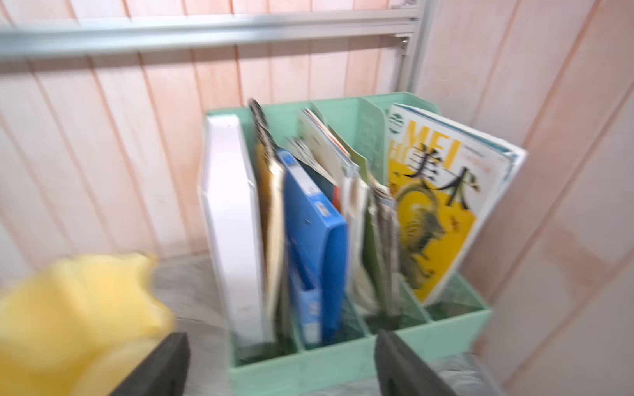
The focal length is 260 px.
Relative to the camera, the spot at pixel (406, 26) sits at a depth of 0.41 metres.
Relative to the camera, the spot at pixel (236, 43) sits at a depth of 0.38 metres.
The spot at pixel (180, 164) lies at roughly 0.44 metres from the camera.
The distance between the lens and the spot at pixel (148, 65) is 0.35 metres.
From the lens, the spot at pixel (399, 388) is about 0.09 metres away.
Between the spot at pixel (399, 166) and the spot at pixel (90, 268), the one more in the foreground is the spot at pixel (90, 268).
The 3D distance between the spot at pixel (406, 26) and the spot at pixel (90, 268) comes to 0.49 metres.
The spot at pixel (399, 166) lies at a distance from the spot at pixel (236, 43) of about 0.30 metres.
